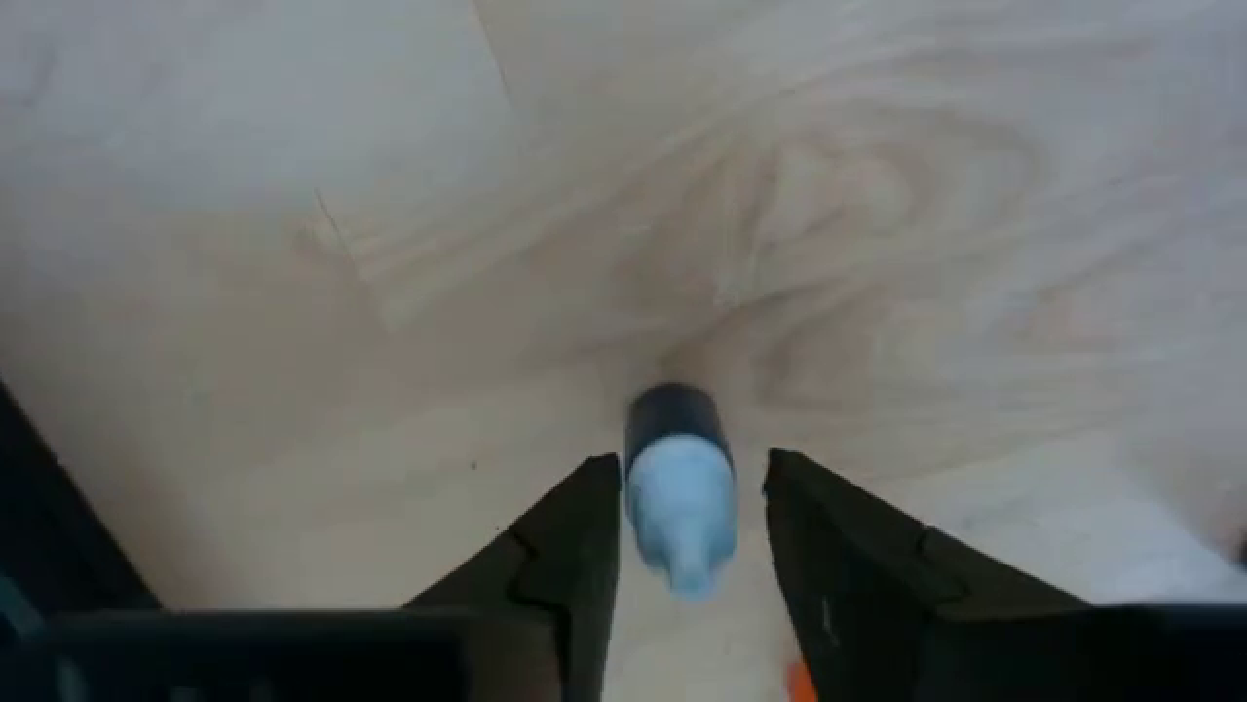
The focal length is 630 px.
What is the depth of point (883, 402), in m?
0.122
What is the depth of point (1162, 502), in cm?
12.8
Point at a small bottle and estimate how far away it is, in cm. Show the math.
Pixel: (677, 459)
Edge pixels: (626, 492), (733, 492)
Size in the image = 733 - 626 = 107 px
Physical size ≈ 1.5 cm
Depth = focal length * physical size / size in the image = 630 * 1.5 / 107 = 8.8 cm
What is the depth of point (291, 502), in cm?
13.0
